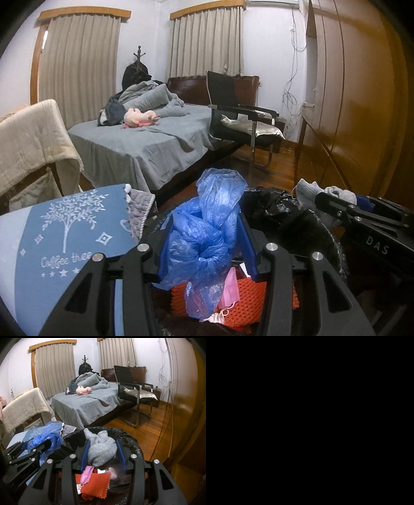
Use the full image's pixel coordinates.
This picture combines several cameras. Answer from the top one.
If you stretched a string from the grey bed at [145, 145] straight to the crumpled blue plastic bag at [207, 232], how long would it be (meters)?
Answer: distance from the grey bed at [145, 145] to the crumpled blue plastic bag at [207, 232] is roughly 0.814 meters
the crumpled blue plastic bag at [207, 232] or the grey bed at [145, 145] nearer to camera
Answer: From the camera's viewpoint, the closer of the crumpled blue plastic bag at [207, 232] and the grey bed at [145, 145] is the crumpled blue plastic bag.
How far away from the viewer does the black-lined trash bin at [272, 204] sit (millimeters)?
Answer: The camera is separated from the black-lined trash bin at [272, 204] by 309 millimeters.
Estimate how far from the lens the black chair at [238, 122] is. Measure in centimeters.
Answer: The distance between the lens and the black chair at [238, 122] is 125.8 centimeters.
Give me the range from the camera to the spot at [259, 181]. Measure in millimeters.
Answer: The camera is separated from the spot at [259, 181] by 1391 millimeters.
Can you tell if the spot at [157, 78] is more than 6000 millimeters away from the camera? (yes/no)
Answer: no
